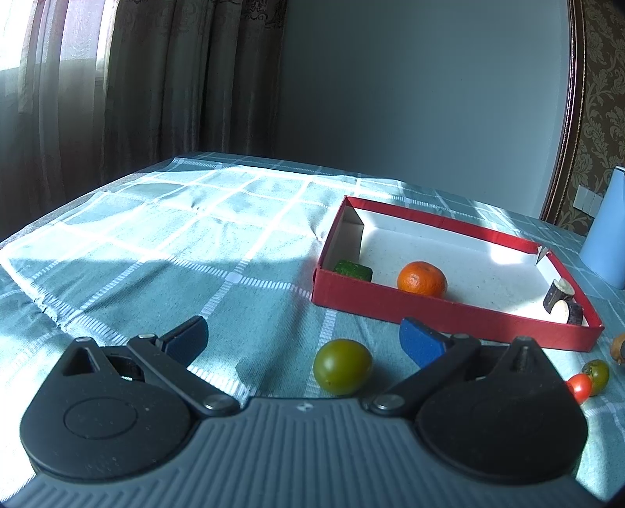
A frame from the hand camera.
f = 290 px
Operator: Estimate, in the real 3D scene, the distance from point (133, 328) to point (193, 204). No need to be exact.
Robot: 0.23 m
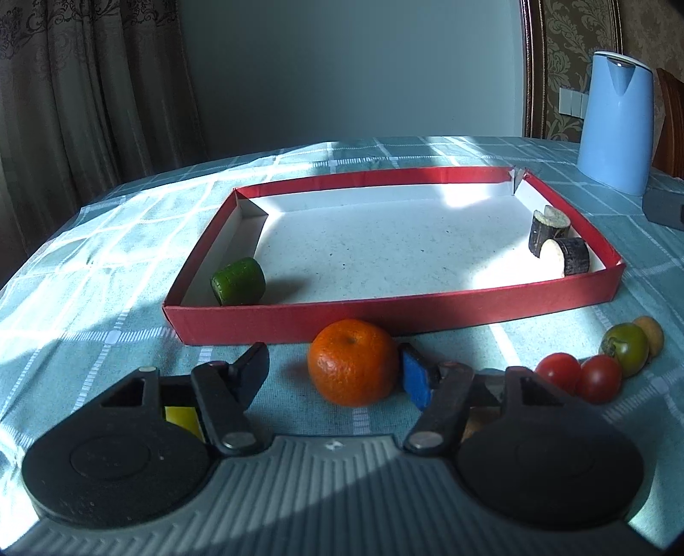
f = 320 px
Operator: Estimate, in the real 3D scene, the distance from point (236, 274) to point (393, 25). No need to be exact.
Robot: 1.06 m
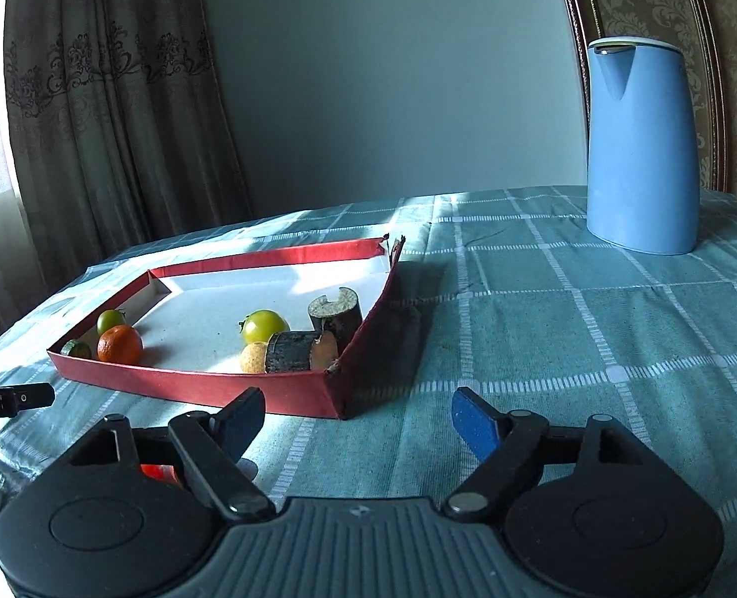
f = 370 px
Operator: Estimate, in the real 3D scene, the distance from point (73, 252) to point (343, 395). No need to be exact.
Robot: 1.11 m
